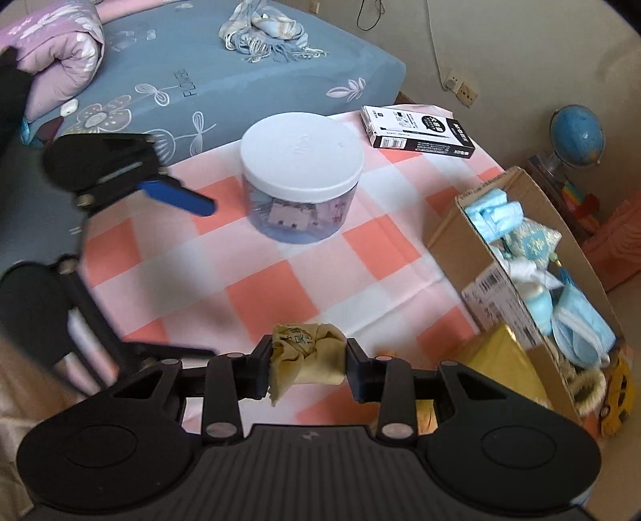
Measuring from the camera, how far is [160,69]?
52.7 cm

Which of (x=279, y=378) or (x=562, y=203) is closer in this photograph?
(x=279, y=378)

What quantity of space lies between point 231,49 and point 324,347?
2.531 ft

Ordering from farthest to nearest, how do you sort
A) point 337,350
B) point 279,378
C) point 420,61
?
point 420,61 → point 337,350 → point 279,378

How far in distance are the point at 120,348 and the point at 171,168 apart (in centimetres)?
23.0

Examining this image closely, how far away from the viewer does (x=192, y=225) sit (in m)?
0.256

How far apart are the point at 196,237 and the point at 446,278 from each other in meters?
0.232

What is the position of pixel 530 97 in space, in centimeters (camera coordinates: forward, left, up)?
(73.9, -82.8, 66.8)

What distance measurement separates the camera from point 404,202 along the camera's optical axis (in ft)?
0.973

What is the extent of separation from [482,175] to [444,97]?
107.5 centimetres

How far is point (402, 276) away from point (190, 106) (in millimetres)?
547

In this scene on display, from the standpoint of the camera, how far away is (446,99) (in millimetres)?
1083

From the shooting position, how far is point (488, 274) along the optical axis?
205mm

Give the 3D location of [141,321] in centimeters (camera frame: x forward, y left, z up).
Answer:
(20.8, 13.4, -3.7)

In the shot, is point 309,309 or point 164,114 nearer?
point 309,309

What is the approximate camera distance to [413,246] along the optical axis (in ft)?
0.891

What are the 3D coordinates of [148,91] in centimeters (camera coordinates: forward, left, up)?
(48.3, 35.0, 39.5)

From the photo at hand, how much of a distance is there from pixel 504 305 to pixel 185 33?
1.036m

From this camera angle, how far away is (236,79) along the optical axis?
1.746 ft

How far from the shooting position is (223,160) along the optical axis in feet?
0.969

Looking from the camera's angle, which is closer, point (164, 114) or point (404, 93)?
point (164, 114)

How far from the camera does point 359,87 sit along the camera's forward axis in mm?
684

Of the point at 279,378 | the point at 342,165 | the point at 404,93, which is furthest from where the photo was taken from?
the point at 404,93
